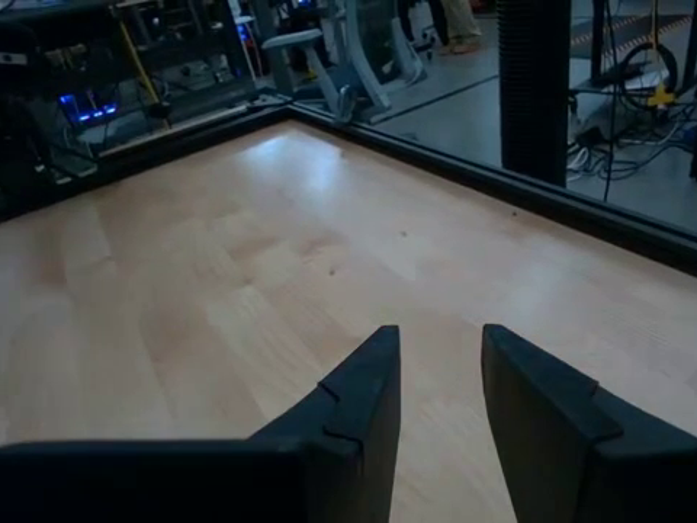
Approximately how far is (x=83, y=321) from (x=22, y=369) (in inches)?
2.02

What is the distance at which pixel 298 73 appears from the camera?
9.522 ft

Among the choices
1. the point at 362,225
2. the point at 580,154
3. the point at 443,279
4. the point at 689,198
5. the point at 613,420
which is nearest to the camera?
the point at 613,420

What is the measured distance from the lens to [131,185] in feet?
2.105

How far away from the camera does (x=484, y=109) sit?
10.153 ft

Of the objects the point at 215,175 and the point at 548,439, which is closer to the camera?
the point at 548,439

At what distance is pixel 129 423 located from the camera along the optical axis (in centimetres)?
28.8

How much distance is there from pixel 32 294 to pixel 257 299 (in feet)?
0.747

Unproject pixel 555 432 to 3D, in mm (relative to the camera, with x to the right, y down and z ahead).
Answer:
(29, 24, 64)

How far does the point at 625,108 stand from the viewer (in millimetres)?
2278

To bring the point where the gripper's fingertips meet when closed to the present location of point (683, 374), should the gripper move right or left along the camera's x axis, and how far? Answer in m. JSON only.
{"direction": "right", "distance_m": 0.151}

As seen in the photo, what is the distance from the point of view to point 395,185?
1.567 ft

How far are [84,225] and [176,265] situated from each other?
7.43 inches

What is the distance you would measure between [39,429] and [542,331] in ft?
1.010

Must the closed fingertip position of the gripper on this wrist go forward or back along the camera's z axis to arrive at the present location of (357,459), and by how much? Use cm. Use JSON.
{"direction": "back", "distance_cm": 5.3}

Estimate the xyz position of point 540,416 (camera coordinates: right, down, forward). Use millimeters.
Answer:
(29, 23, 68)

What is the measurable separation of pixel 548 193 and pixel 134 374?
33.1 centimetres

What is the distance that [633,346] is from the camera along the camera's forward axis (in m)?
0.247

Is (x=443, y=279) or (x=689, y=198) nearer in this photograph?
(x=443, y=279)

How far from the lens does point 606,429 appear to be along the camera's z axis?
57 millimetres

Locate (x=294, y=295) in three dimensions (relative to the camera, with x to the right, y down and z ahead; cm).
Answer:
(-4.0, 2.6, 35.9)

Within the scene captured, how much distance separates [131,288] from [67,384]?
106mm

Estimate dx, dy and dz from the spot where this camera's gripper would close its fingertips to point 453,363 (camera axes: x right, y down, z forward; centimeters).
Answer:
(3.9, 4.0, 16.0)

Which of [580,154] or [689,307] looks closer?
[689,307]

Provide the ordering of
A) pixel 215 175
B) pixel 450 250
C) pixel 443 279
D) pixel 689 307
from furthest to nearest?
pixel 215 175, pixel 450 250, pixel 443 279, pixel 689 307

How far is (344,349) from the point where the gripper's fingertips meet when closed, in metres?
0.196

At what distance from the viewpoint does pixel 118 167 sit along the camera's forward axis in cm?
67.5
